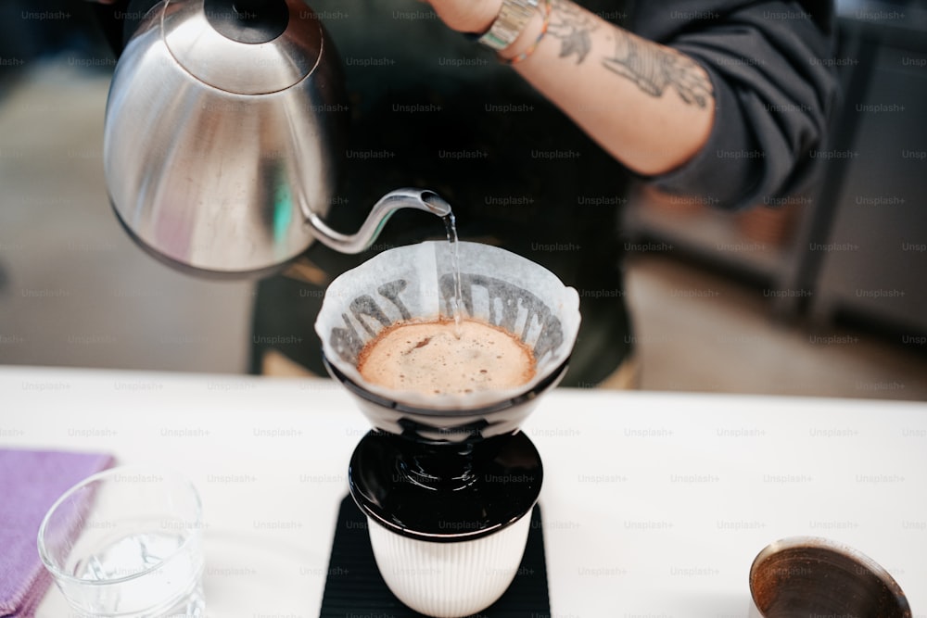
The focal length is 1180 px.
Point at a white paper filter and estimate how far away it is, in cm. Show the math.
Location: (434, 296)
Endpoints: (319, 313), (578, 309)
Apparent span = √((578 − 319)² + (313 − 309)²) = 259 px
Physical span ≈ 12.5 cm
Depth = focal length × physical span / apparent span = 1180 × 12.5 / 259 = 56.9 cm
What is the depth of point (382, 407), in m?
0.50
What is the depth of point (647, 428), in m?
0.73
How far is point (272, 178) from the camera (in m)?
0.59
